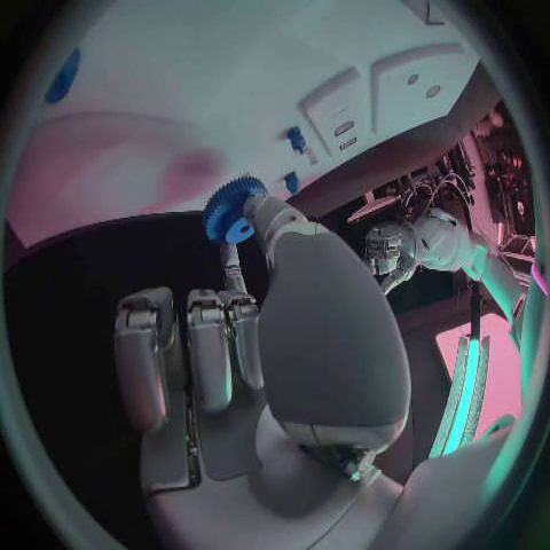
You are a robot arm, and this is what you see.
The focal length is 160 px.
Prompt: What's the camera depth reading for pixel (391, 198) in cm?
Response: 111.2 cm

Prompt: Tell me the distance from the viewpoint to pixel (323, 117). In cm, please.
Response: 10.5 cm

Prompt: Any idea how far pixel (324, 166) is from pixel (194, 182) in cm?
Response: 19.3 cm

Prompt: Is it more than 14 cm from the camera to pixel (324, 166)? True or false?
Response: true

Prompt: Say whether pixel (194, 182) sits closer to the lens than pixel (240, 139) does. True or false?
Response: false

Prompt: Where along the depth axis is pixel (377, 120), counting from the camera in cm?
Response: 11.8 cm

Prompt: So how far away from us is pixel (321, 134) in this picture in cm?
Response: 12.7 cm

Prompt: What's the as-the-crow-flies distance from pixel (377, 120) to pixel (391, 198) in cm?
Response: 146.3 cm

